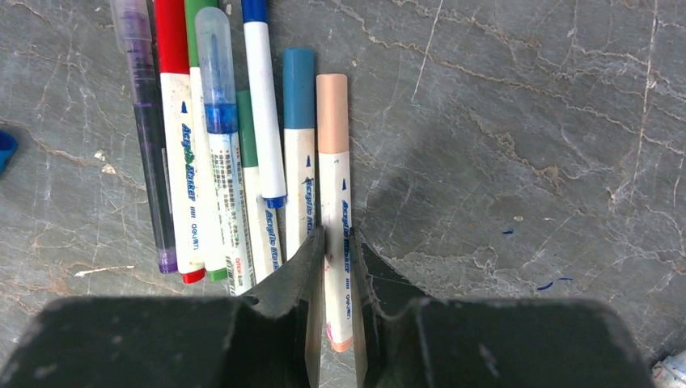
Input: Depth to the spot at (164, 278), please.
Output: 0.173 metres
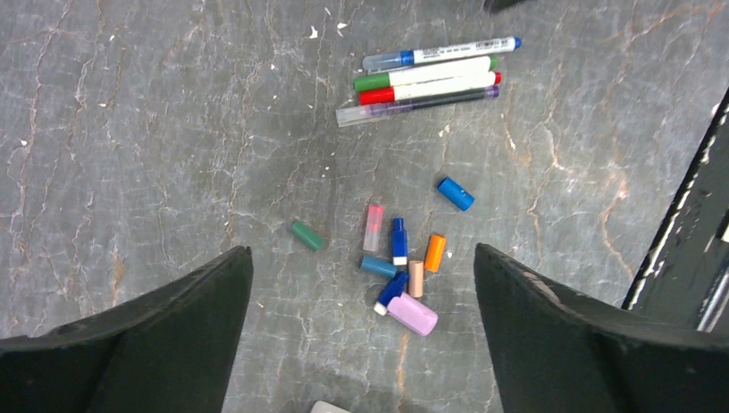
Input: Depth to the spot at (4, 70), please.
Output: 0.341 metres
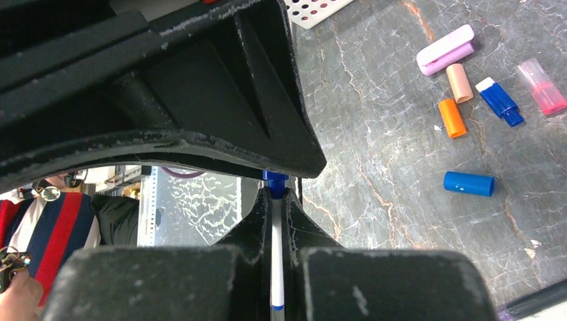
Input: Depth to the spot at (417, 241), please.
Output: 0.248 metres
